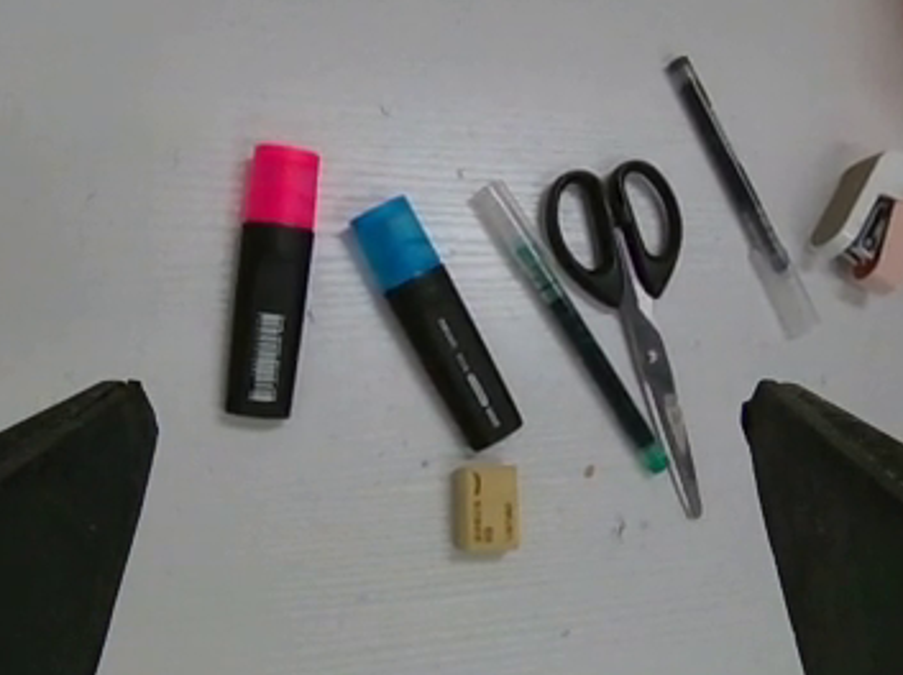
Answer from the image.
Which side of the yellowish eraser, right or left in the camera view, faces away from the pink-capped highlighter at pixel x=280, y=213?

Right.

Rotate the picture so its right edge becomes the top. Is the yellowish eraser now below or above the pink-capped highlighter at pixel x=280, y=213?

Above.

